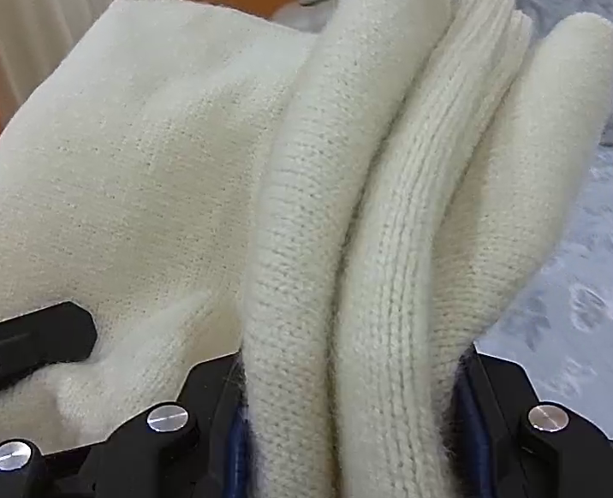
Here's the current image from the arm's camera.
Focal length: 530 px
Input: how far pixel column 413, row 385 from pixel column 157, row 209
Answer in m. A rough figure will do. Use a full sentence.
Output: The 3D distance between pixel column 413, row 385 and pixel column 157, row 209 comes to 0.12 metres.
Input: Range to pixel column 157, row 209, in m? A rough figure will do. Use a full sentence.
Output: From the viewpoint of this photo, pixel column 157, row 209 is 0.18 metres away.
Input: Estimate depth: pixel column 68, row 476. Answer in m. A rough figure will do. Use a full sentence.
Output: Relative to the camera, pixel column 68, row 476 sits at a depth of 0.08 metres.
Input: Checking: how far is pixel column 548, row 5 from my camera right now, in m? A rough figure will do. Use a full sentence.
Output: The depth at pixel column 548, row 5 is 1.44 metres.
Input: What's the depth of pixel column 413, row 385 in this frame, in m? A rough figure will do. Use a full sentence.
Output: As far as I can tell, pixel column 413, row 385 is 0.09 metres from the camera.
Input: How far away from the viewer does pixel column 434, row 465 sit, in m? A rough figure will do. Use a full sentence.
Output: The photo places pixel column 434, row 465 at a depth of 0.09 metres.
